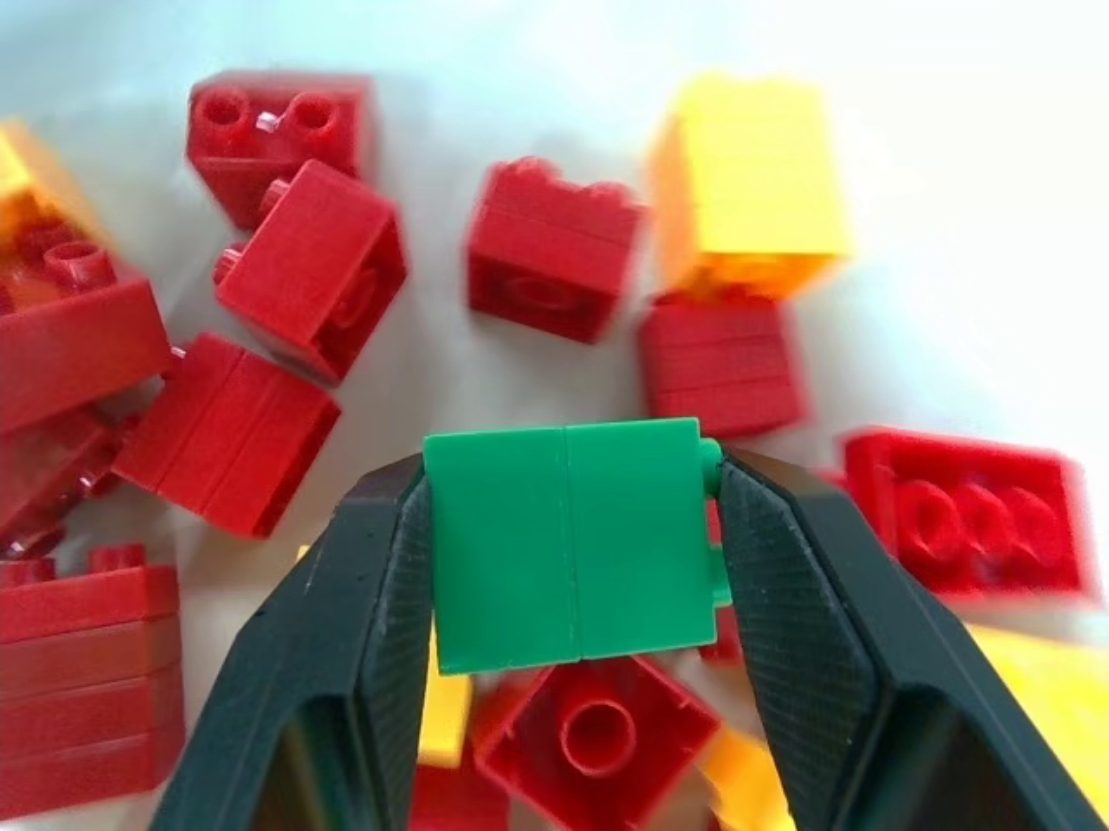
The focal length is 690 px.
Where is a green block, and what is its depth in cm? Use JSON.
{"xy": [570, 542], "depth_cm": 9.3}
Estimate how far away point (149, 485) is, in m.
0.12
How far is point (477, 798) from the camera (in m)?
0.12
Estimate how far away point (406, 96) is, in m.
0.16
